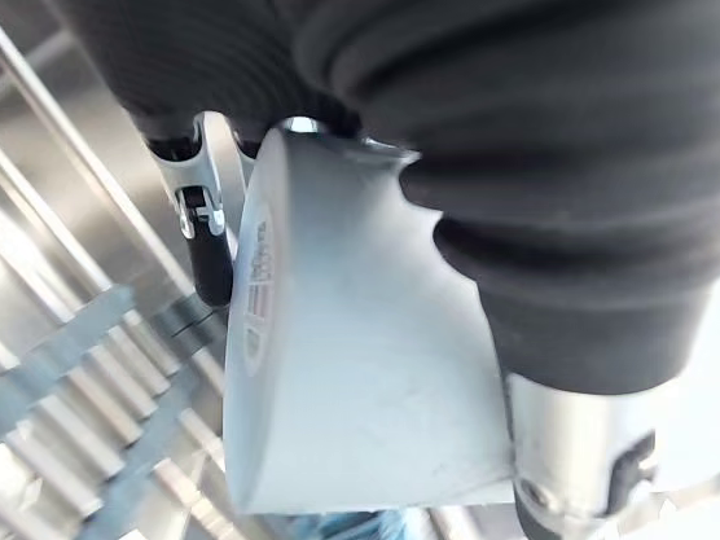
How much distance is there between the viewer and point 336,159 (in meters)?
0.085

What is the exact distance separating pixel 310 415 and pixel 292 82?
2.63 inches

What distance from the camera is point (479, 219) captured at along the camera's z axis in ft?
0.182

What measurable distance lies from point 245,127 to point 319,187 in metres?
0.036

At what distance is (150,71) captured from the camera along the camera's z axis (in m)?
0.075

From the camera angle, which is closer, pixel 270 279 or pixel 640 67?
pixel 640 67

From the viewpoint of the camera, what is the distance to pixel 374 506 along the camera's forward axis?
0.302 ft

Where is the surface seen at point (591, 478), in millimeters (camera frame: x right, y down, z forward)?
(45, 40, 73)

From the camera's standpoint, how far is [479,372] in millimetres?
79

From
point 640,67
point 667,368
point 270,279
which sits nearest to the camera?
point 640,67

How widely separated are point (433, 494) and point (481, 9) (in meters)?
0.092

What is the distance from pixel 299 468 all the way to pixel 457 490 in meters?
0.036

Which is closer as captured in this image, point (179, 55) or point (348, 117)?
point (179, 55)

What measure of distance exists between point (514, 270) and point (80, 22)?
0.083 meters

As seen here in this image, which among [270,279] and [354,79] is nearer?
[354,79]

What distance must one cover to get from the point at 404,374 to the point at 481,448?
0.077ft

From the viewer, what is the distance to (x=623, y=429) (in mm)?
68

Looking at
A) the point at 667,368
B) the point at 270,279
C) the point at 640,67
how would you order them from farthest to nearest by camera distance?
the point at 270,279 > the point at 667,368 > the point at 640,67

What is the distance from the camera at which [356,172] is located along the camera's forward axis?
0.277 ft

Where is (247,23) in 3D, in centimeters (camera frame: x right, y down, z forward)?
(-1.8, -4.0, 6.5)

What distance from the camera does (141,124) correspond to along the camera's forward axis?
10.5cm

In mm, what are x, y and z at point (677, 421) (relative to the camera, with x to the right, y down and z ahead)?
(78, 37, 93)

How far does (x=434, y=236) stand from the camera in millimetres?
67
